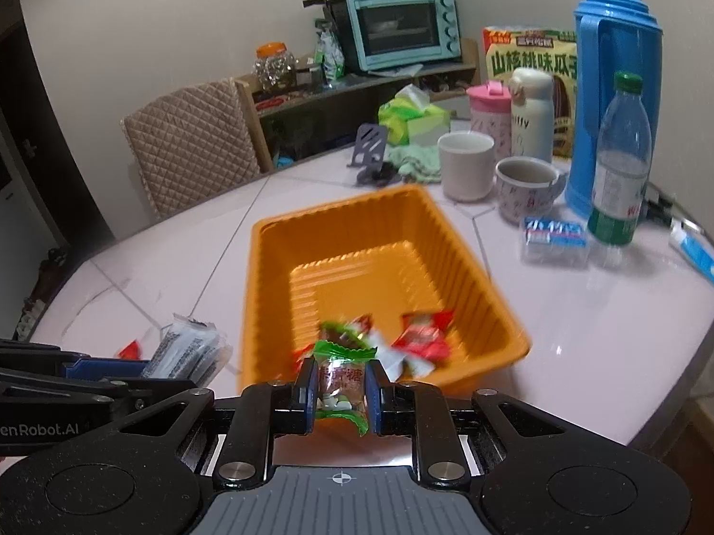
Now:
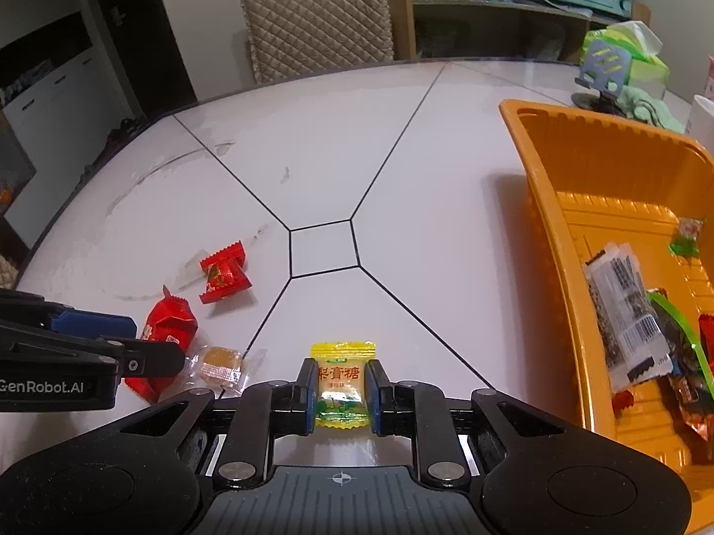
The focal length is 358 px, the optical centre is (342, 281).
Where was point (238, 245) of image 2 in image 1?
[134, 342]
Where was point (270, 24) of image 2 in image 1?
[154, 158]
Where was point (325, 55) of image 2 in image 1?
[203, 175]
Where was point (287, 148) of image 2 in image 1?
[160, 278]
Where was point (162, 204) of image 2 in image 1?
[94, 326]
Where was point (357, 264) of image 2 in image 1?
hidden
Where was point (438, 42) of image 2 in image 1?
[298, 135]
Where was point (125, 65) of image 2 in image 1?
[44, 196]
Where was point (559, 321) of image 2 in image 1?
[292, 342]
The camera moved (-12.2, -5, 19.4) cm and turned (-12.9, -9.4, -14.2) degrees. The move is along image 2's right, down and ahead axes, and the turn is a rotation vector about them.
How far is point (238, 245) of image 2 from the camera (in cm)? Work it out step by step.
Same point in image 1: (134, 342)
Lens distortion: too large to triangulate
Depth ≈ 23.9 cm
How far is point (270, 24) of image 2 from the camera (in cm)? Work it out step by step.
Same point in image 1: (154, 158)
Lens distortion: too large to triangulate
Depth ≈ 83.4 cm
